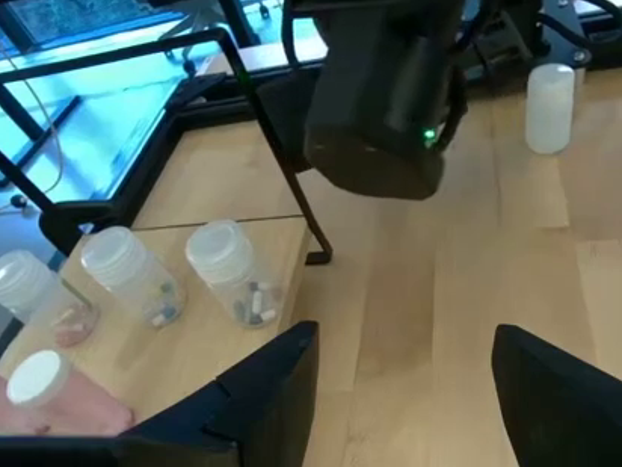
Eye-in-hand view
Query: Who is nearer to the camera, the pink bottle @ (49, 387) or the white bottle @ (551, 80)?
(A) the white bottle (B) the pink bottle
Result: (B)
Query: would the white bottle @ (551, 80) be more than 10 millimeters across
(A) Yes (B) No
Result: (A)
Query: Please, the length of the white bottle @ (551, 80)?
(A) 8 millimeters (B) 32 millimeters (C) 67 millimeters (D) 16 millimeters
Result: (C)
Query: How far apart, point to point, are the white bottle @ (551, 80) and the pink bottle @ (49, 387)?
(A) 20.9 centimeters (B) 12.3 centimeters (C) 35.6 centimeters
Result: (C)
